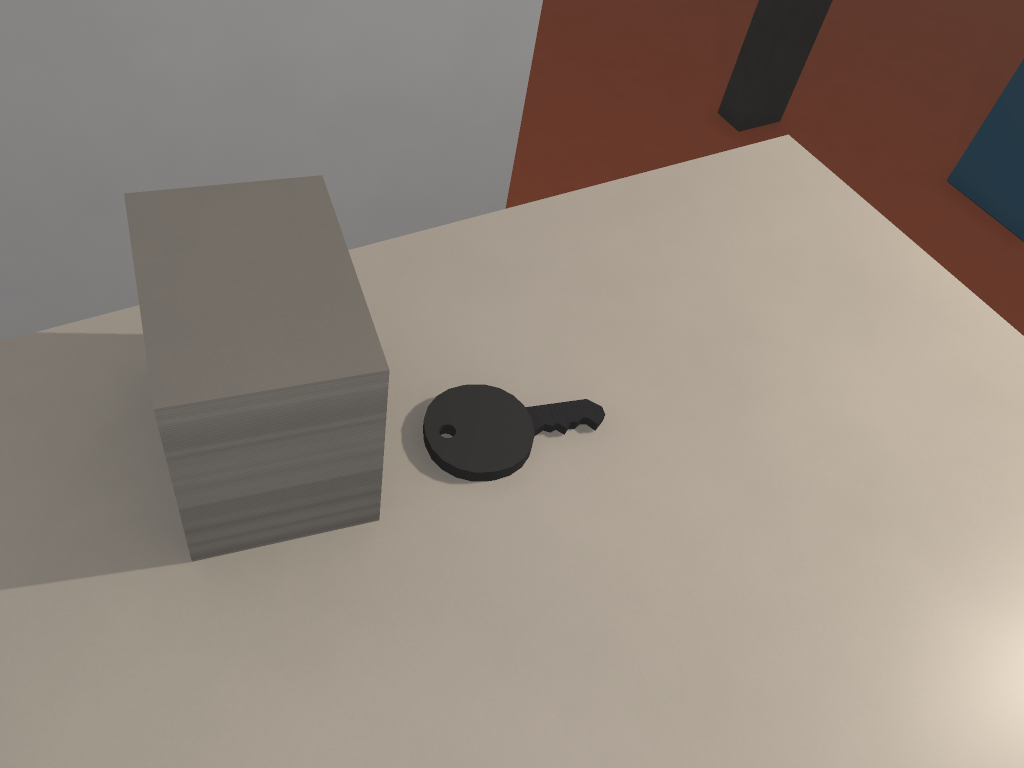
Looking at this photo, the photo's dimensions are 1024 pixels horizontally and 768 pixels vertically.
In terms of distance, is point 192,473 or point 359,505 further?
point 359,505

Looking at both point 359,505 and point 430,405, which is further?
point 430,405

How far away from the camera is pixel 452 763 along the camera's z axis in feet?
0.536

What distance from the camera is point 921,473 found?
22.5 centimetres

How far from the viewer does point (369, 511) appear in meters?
0.190

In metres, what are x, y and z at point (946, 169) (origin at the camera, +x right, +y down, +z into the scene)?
(0.945, -0.467, 1.946)

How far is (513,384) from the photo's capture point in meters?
0.224

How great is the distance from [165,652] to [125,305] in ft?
1.036

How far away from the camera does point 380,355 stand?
0.158m

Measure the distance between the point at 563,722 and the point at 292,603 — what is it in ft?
0.191

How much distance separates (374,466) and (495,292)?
0.270 ft

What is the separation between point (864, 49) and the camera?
7.395ft

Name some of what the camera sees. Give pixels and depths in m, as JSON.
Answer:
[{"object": "key", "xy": [494, 429], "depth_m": 0.210}]

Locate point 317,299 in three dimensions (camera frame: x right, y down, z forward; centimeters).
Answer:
(-3.6, -1.6, 16.4)

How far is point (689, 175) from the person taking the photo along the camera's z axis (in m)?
0.294

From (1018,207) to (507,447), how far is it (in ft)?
6.303

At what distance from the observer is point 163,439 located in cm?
15.0

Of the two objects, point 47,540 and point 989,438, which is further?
point 989,438
